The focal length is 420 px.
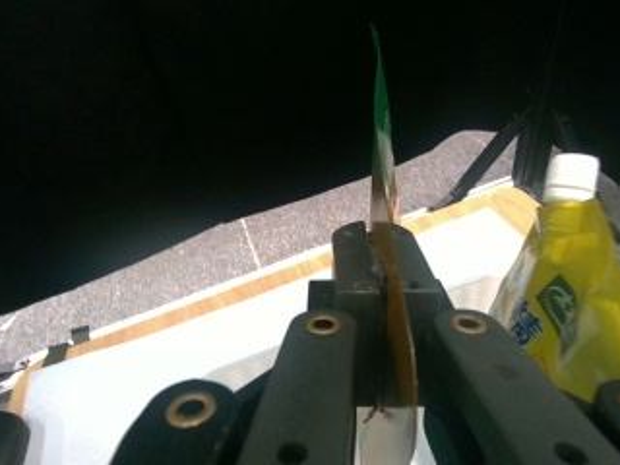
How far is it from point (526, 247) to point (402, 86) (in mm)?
1160

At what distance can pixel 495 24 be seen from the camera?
1209 millimetres

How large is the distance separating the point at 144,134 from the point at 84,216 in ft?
0.968

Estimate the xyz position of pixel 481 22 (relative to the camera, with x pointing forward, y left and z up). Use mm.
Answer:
(1197, -501, 614)

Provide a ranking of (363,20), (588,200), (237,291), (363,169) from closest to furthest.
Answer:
(588,200)
(237,291)
(363,20)
(363,169)

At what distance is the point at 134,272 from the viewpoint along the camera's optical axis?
1493 millimetres

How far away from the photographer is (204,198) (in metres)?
1.294

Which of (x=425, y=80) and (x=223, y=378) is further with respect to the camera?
(x=425, y=80)

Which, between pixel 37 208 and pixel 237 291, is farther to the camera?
pixel 37 208

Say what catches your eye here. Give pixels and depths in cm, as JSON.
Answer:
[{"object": "white cap", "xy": [572, 177], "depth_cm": 17.9}]

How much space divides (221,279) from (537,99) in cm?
114.1

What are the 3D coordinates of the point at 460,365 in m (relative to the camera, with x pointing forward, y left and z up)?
(0.061, -0.022, -0.020)

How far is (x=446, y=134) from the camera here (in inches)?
58.61

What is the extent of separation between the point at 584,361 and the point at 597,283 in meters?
0.030

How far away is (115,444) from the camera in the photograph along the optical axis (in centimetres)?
34.8

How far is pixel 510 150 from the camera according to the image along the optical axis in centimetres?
154.9

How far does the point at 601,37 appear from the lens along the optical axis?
1018 mm

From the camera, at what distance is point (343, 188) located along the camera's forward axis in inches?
63.82
